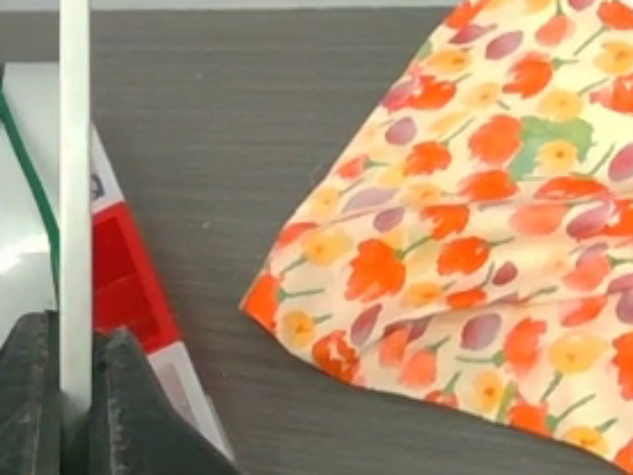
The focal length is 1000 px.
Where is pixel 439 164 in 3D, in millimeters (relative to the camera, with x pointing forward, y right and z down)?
(746, 83, -53)

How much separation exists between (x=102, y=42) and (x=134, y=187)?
16.5 centimetres

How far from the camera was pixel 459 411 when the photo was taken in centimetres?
66.9

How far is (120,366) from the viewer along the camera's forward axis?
12.0 centimetres

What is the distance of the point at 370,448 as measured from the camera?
0.667 meters

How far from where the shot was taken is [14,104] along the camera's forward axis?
18.1 cm

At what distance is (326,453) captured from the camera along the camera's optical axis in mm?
671

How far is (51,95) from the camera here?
0.180 metres

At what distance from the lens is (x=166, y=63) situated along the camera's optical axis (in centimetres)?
85.8

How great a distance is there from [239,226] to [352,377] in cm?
15.5

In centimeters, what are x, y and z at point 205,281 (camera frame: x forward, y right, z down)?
(74.7, -8.5, 3.3)

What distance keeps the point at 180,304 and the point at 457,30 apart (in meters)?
0.298

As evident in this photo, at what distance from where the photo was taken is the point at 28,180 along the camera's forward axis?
0.555ft

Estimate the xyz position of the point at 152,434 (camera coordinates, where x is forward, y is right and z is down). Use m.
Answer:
(0.098, -0.016, 0.020)

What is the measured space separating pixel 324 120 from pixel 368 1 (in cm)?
12.0

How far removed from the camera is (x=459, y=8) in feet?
2.632
